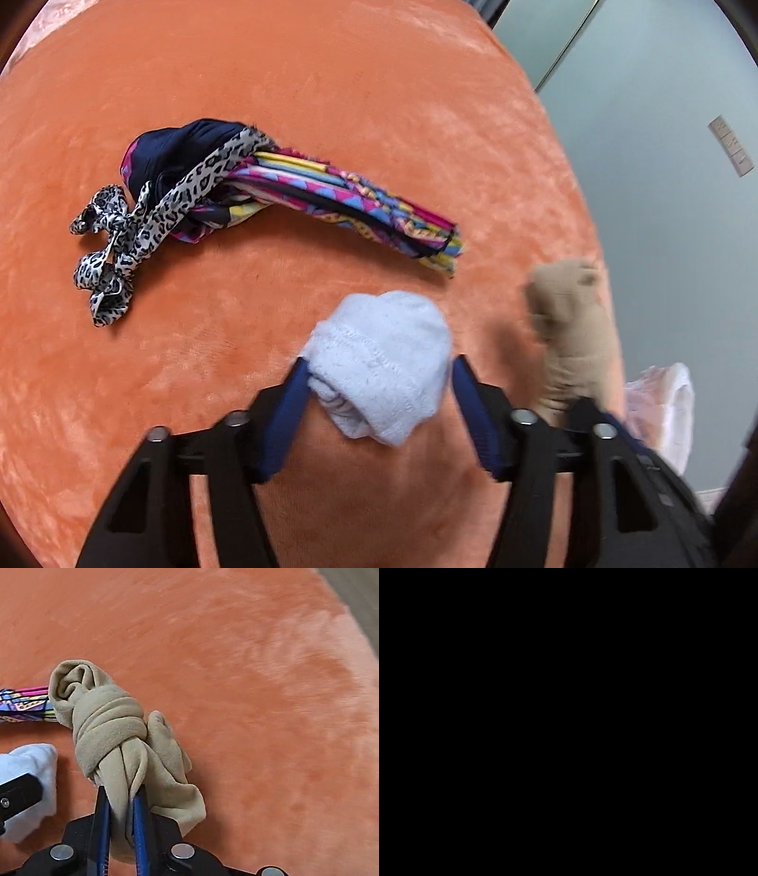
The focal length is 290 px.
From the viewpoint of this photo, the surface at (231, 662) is 8.4 inches away.
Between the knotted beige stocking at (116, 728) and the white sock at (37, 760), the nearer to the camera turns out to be the knotted beige stocking.
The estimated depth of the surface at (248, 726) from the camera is 7.3 inches.
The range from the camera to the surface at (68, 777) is 7.5 inches.
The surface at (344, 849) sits 5.4 inches from the camera.
